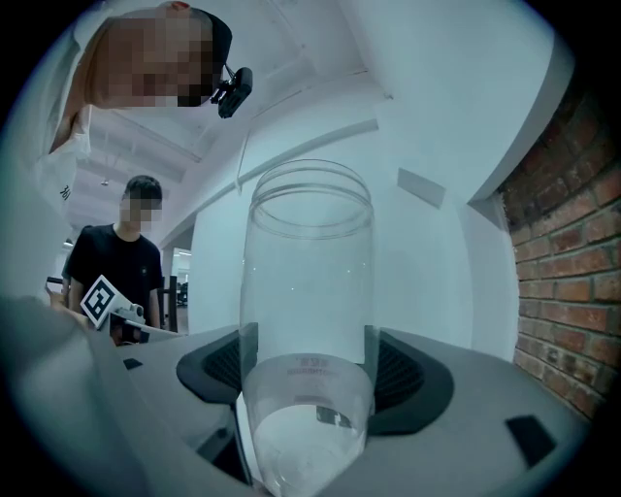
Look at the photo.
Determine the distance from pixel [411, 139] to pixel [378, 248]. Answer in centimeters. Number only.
54.7
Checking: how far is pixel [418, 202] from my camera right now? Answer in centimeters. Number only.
59.1
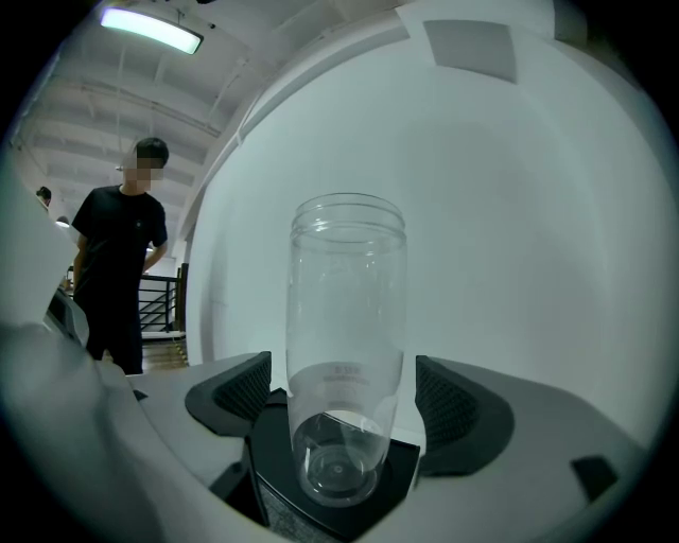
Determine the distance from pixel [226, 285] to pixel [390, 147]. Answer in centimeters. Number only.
72.6
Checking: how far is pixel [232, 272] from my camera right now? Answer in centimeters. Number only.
56.0
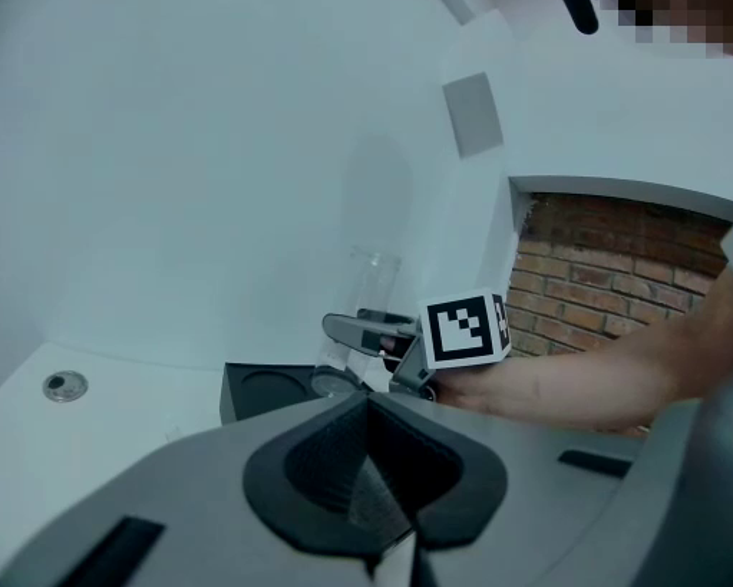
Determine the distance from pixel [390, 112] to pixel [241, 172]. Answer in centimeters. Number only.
36.8
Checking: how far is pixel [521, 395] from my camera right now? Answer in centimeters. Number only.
15.5
